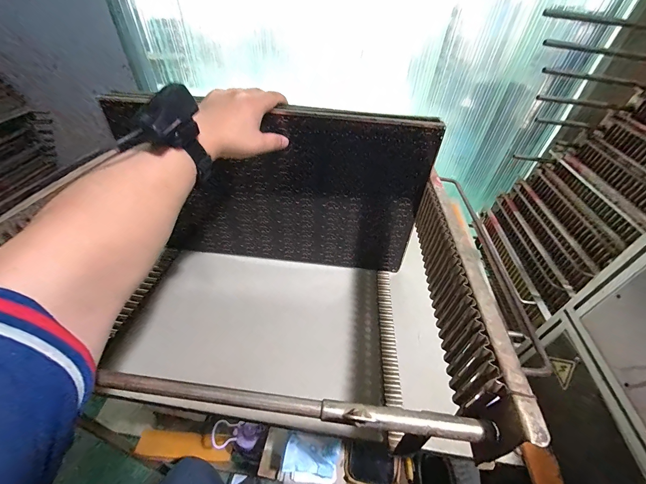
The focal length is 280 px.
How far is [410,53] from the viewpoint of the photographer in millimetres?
1360

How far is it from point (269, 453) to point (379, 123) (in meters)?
0.648

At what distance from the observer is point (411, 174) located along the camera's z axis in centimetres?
43.9

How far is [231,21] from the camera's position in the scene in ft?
3.775

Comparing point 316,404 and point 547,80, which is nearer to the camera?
point 316,404

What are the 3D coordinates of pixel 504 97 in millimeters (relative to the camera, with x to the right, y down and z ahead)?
(793, -634, 1211)

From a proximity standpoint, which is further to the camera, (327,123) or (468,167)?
(468,167)

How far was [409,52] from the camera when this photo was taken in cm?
136.0

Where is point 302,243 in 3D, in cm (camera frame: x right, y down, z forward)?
(-4.3, 0.3, 56.6)

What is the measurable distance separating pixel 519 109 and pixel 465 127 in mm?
219

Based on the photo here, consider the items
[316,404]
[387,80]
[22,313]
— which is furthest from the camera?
[387,80]

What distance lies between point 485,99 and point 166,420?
1703 mm

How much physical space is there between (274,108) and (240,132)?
77 mm

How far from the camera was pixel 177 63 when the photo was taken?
3.896 ft

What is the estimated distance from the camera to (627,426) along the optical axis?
324 millimetres

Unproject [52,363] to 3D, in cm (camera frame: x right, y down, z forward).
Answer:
(-17.0, 7.7, 17.4)

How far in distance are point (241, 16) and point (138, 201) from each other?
4.273 ft

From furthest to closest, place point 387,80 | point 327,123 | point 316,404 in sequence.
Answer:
point 387,80 → point 327,123 → point 316,404

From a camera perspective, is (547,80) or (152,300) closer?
(152,300)

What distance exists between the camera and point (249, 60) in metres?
1.282

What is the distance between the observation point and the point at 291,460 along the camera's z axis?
496 mm

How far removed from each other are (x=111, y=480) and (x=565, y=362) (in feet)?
4.422

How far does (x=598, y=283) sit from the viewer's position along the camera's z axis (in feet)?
1.245
